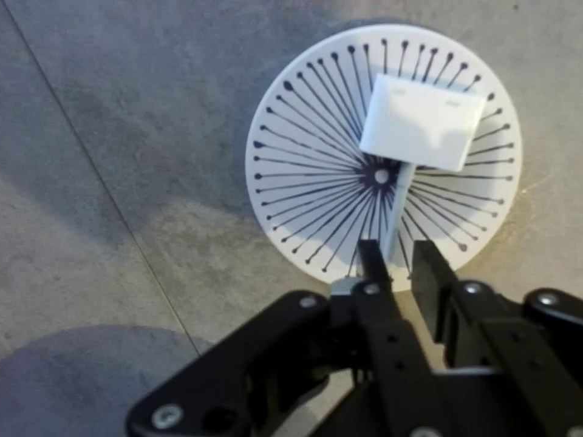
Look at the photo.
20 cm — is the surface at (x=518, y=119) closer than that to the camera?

yes

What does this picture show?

A black robotic gripper reaches toward a white block-shaped object with a thin pale stem, over a round white plate with dark radiating lines on a grey surface.

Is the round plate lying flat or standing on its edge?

Lying flat

